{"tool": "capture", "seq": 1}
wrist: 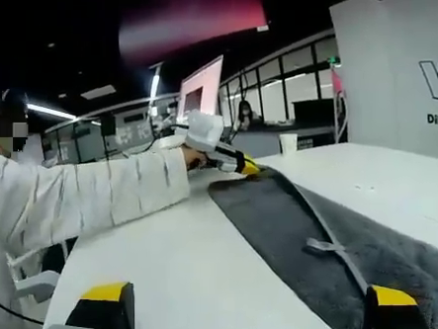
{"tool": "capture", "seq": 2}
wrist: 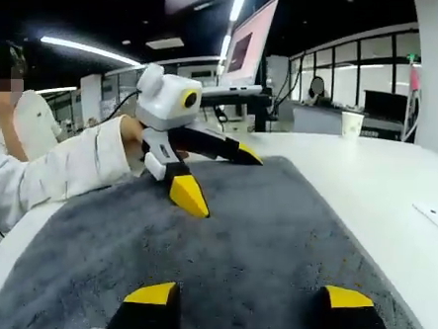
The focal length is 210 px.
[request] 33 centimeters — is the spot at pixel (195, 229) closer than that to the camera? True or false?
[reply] True.
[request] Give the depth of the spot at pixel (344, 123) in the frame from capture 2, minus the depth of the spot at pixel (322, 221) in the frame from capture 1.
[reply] 32.4 centimeters.
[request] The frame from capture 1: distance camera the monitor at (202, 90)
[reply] 68.9 centimeters.
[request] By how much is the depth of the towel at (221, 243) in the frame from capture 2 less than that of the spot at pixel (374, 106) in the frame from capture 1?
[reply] 186.7 centimeters.
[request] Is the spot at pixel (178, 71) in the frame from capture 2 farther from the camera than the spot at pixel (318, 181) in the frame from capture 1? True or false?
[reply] True.
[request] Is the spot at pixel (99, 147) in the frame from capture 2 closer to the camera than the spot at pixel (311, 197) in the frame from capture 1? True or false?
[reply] True.
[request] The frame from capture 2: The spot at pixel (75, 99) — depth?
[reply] 583.7 centimeters.
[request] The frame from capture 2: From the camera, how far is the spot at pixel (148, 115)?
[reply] 25.3 centimeters.
